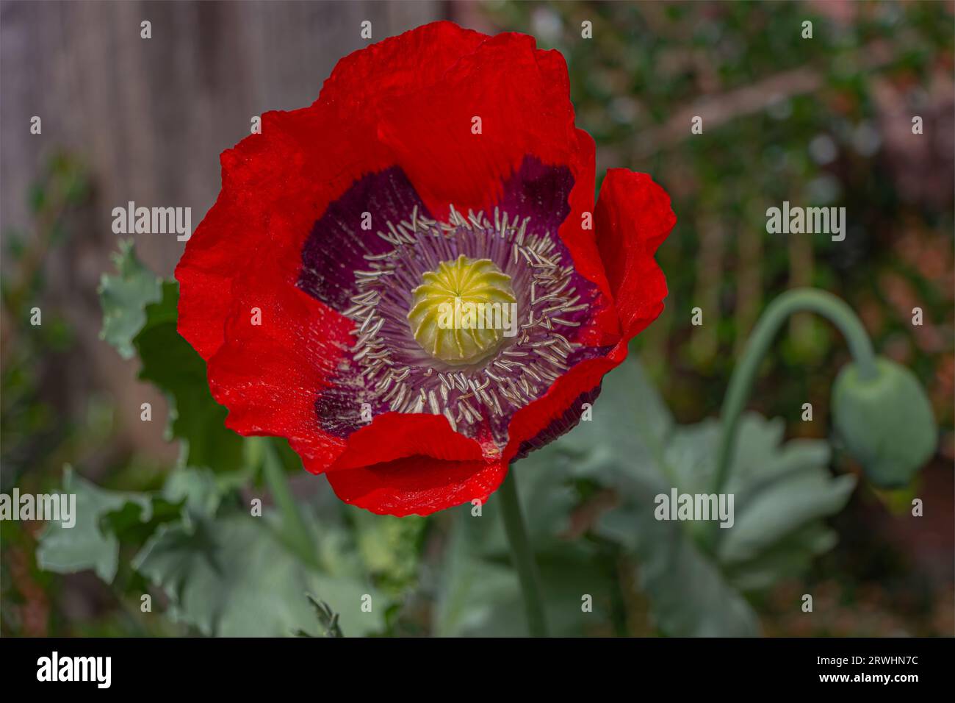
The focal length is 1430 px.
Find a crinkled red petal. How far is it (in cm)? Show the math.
Pixel: (416, 485)
Edges: (334, 490), (502, 479)
Apparent size = sqrt((502 - 334)^2 + (490 - 479)^2) = 168 px
Real size: about 2.8 cm
Depth = focal length * real size / apparent size = 1430 * 2.8 / 168 = 23.8 cm
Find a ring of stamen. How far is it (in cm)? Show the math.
Pixel: (503, 362)
Edges: (352, 357), (574, 284)
Apparent size = sqrt((574 - 352)^2 + (357 - 284)^2) = 234 px
Real size: about 4.5 cm
Depth = focal length * real size / apparent size = 1430 * 4.5 / 234 = 27.5 cm
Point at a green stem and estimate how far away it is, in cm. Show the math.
Pixel: (762, 347)
Edges: (715, 490), (840, 299)
Apparent size = sqrt((840 - 715)^2 + (490 - 299)^2) = 228 px
Real size: about 5.0 cm
Depth = focal length * real size / apparent size = 1430 * 5.0 / 228 = 31.4 cm
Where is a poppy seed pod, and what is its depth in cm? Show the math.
Pixel: (884, 422)
Edges: (853, 363), (908, 481)
Apparent size = sqrt((908 - 853)^2 + (481 - 363)^2) = 130 px
Real size: about 2.9 cm
Depth = focal length * real size / apparent size = 1430 * 2.9 / 130 = 31.9 cm
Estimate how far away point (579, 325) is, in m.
0.268
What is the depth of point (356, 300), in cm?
28.0
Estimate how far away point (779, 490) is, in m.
0.360
